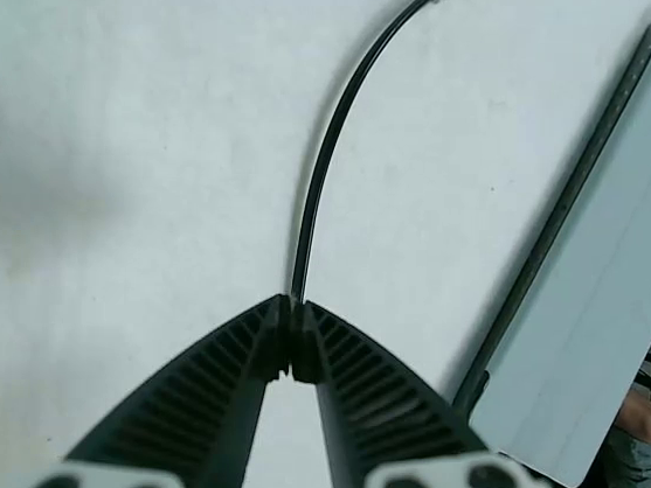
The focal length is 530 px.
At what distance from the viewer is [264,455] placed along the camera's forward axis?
0.710ft

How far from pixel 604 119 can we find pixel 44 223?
0.28m

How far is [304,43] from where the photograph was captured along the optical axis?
0.17 meters

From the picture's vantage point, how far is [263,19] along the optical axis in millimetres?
155

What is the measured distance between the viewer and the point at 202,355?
107mm

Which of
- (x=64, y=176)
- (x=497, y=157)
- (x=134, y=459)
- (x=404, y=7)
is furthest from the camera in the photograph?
(x=497, y=157)

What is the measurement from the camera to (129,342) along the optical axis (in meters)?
0.16

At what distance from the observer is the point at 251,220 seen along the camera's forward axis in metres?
0.18

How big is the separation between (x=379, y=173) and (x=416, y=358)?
0.341 feet

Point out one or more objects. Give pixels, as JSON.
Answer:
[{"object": "thin cord", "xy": [321, 167]}]

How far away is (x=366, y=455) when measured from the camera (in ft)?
0.29

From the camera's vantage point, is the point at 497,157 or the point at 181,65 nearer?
the point at 181,65

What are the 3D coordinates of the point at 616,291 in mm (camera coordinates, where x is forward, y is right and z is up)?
(326, 174, -28)

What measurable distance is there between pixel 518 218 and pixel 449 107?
0.283 feet

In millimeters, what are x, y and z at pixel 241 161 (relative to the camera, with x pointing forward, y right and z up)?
(167, -27, 26)

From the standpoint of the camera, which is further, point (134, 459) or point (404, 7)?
point (404, 7)

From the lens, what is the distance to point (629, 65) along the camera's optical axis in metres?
0.30

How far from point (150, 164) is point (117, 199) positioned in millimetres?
13
